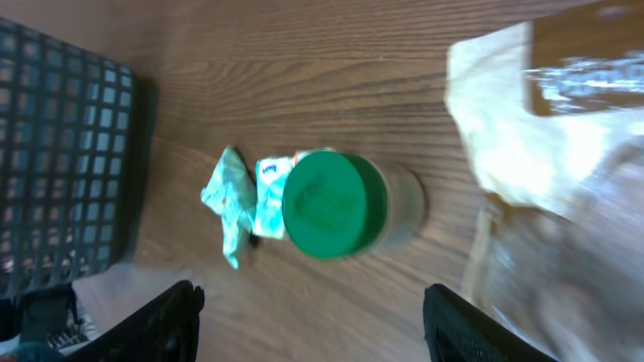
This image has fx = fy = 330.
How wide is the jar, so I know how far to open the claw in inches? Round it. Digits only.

2

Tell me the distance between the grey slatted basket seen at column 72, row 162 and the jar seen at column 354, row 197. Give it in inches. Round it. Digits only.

18

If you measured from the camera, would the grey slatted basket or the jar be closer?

jar

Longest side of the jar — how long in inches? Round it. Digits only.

4

